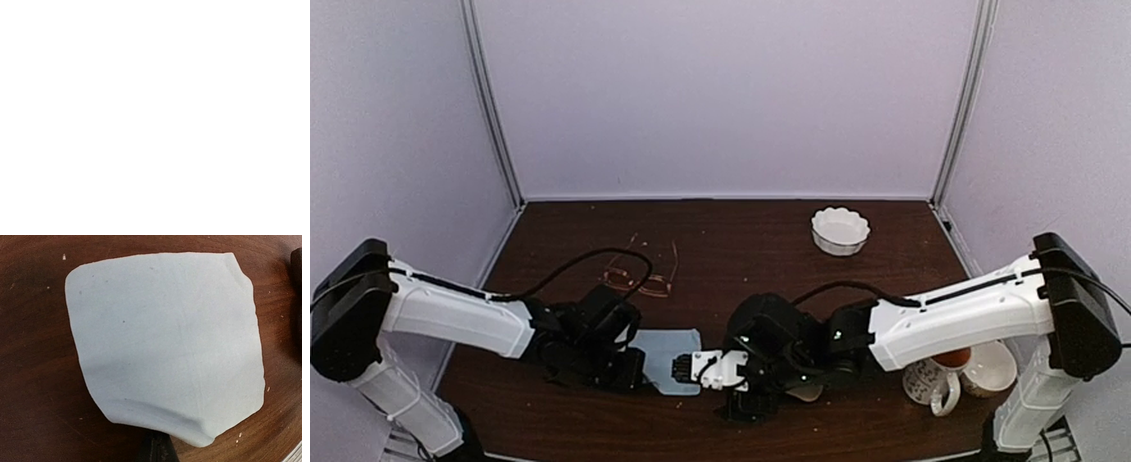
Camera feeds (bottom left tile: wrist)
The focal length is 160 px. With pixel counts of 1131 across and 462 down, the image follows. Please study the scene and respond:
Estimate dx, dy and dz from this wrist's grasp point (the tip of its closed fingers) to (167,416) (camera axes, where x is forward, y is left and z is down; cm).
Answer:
(0.4, -0.7, -1.2)

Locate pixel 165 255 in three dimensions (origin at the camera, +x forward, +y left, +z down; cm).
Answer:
(9.1, -0.7, -6.4)

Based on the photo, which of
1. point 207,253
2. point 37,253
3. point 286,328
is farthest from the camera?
point 286,328

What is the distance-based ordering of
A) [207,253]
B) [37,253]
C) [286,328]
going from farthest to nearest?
[286,328], [207,253], [37,253]

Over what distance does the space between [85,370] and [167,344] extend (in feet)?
0.165

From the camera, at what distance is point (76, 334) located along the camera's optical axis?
0.264 feet

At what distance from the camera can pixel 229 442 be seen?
0.114 metres

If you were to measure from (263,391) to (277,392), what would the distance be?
0.030 meters

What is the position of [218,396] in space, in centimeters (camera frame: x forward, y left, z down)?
(10.6, -4.6, 3.1)

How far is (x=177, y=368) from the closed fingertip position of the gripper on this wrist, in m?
0.046

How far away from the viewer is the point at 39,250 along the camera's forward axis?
2.73 inches

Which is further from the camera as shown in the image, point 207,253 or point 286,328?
point 286,328

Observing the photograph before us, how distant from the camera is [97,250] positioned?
0.080 metres

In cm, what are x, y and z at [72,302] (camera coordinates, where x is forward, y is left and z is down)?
(7.9, 4.7, -2.8)

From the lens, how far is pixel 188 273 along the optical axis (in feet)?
0.314

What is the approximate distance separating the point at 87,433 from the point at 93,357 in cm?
4.8

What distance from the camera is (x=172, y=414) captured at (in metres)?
0.097

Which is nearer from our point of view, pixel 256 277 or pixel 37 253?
pixel 37 253

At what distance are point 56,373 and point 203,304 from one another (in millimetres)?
101

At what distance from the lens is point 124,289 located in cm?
8.6

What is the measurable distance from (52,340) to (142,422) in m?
0.072

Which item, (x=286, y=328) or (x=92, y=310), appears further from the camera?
(x=286, y=328)

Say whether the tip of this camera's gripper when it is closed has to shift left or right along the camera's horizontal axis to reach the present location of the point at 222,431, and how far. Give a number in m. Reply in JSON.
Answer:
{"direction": "right", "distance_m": 0.053}

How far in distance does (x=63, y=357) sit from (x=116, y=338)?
0.107ft

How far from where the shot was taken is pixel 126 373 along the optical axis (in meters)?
0.089

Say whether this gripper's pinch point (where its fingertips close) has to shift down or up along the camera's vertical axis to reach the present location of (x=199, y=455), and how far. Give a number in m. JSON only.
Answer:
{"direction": "down", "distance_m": 0.030}

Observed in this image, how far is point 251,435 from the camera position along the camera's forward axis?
0.121 meters
